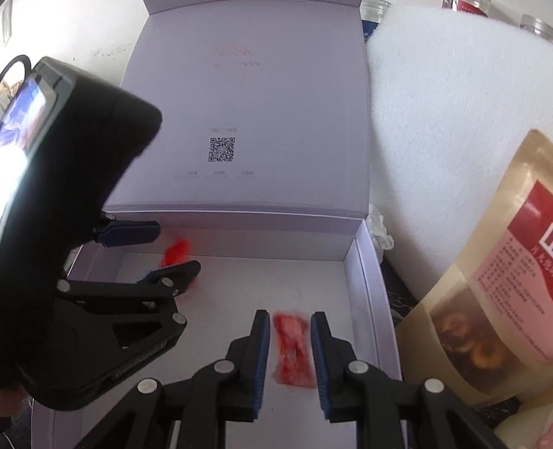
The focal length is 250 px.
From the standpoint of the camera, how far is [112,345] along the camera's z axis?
7.0 cm

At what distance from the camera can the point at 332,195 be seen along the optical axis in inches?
7.09

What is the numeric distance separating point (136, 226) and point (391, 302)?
0.702 feet

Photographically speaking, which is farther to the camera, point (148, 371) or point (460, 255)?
point (148, 371)

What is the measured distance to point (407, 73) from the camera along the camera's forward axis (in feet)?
0.502

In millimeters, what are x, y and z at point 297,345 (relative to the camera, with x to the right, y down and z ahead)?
(14, 82, 159)

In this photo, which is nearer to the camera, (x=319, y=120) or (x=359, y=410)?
(x=359, y=410)

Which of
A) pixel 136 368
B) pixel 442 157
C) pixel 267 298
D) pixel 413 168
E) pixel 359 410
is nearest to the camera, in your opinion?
pixel 359 410

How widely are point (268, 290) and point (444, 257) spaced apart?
142 mm

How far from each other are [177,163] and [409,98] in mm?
182

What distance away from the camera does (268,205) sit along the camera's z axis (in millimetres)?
181

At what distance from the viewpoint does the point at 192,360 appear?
15.6cm

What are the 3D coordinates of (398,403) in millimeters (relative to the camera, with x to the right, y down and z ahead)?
(37, 53, 56)

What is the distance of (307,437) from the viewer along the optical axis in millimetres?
121

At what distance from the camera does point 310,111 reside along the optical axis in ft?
0.584

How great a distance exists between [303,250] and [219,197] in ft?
0.269

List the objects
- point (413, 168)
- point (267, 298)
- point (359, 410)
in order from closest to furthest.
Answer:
1. point (359, 410)
2. point (413, 168)
3. point (267, 298)

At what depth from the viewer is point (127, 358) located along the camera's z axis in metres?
0.071

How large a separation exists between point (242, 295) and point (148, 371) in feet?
0.321

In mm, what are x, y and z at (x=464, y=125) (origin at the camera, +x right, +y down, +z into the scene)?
(122, -70, 125)

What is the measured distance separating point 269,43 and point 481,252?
0.717ft

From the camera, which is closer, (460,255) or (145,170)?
(460,255)

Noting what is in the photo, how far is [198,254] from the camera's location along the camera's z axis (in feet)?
0.718
